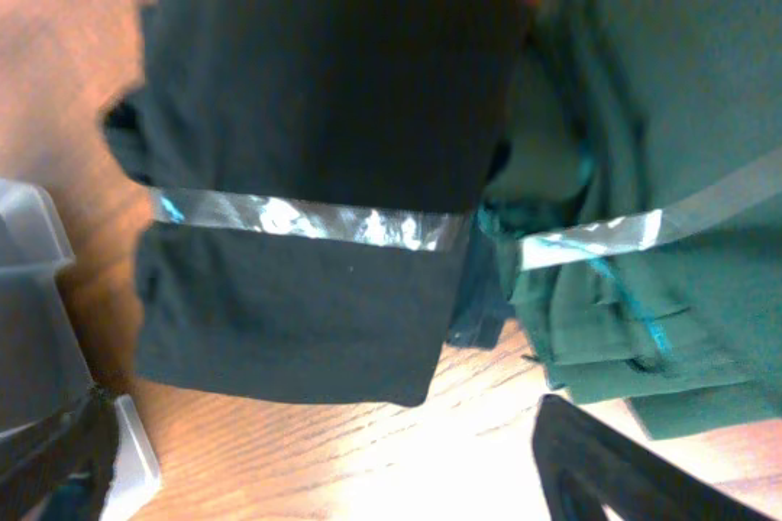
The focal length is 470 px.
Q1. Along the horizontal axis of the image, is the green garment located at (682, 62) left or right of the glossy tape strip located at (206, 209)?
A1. Right

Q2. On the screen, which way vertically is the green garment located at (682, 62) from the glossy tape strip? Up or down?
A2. Up

